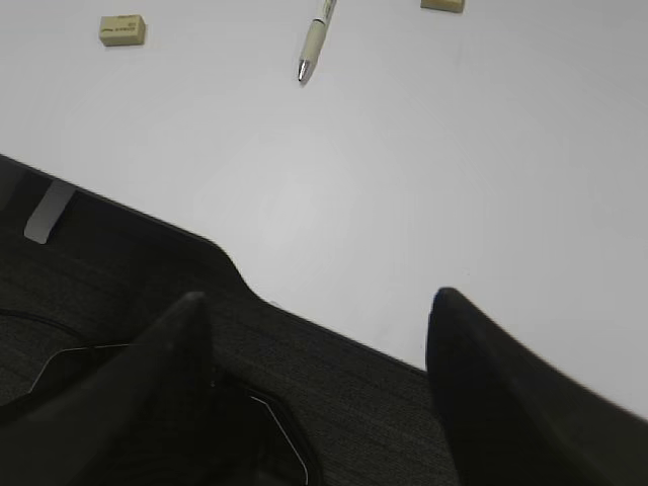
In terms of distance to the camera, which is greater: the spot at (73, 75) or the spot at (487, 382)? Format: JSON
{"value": "spot at (73, 75)"}
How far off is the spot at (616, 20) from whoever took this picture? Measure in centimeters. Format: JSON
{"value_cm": 38.9}
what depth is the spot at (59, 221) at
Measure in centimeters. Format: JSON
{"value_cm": 108.6}
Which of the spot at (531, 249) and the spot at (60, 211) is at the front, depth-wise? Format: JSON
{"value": "spot at (531, 249)"}
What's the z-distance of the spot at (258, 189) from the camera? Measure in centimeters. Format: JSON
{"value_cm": 35.5}
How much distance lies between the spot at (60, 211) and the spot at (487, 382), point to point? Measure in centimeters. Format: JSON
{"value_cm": 116.3}
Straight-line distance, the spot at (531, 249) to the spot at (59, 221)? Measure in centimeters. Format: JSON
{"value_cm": 104.0}
